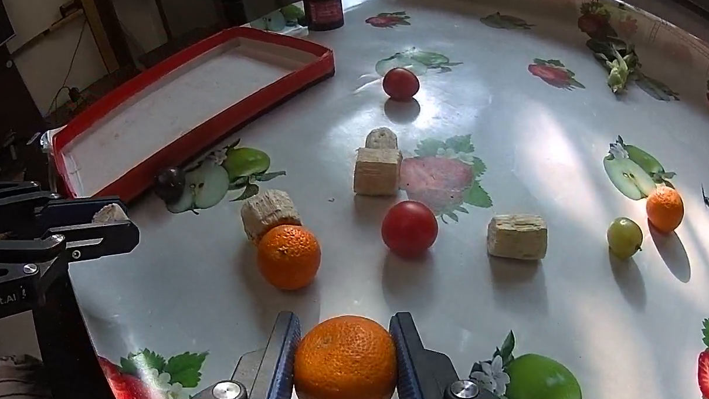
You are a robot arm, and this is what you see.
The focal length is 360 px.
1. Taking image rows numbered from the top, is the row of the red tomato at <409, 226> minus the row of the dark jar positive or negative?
positive
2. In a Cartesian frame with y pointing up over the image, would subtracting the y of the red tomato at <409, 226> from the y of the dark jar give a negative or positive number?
positive
